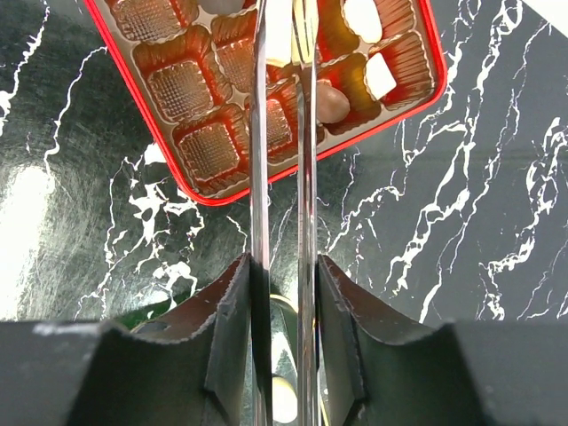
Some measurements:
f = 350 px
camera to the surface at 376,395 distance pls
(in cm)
Roughly 5.8 cm.

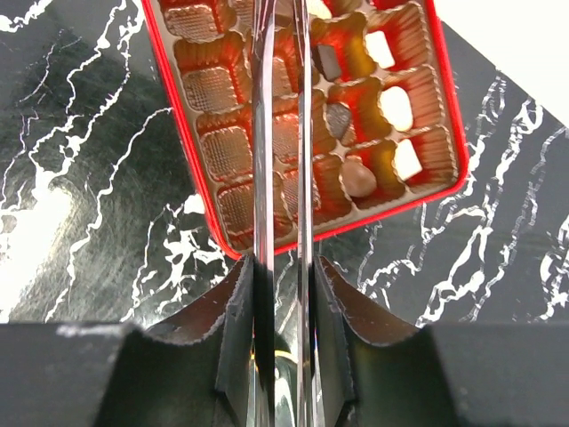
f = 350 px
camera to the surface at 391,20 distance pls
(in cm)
Roughly 25.0 cm.

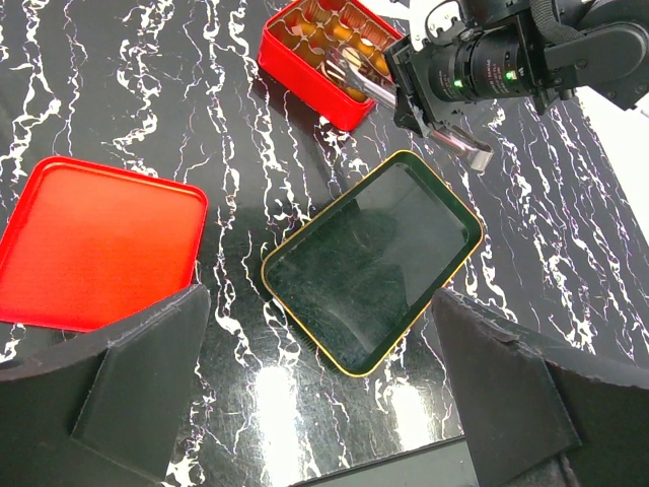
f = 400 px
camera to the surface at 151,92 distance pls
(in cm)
Roughly 51.6 cm.

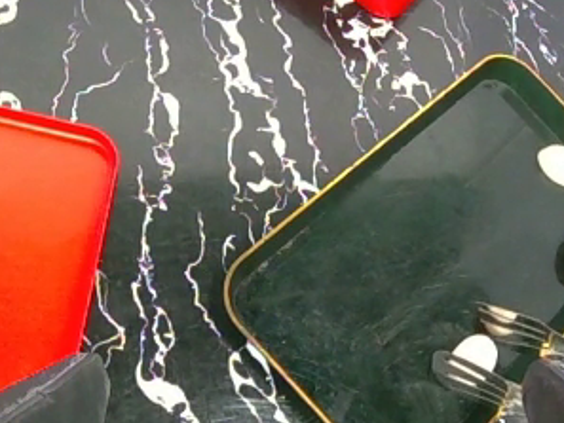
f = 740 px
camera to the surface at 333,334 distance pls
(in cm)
Roughly 46.4 cm.

